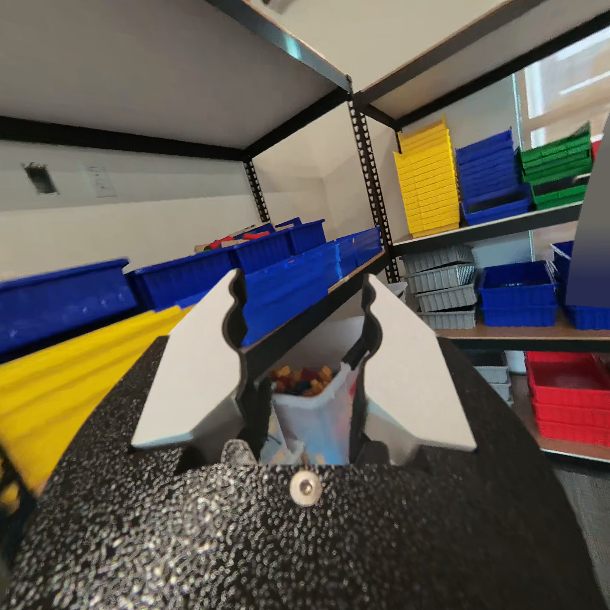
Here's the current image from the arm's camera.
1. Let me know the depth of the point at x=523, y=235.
around 150.3 centimetres
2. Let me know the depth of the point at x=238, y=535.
around 4.4 centimetres
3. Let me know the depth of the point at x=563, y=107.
around 126.5 centimetres
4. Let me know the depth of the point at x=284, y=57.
around 72.7 centimetres
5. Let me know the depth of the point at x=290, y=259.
around 96.5 centimetres
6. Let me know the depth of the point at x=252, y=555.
around 4.2 centimetres
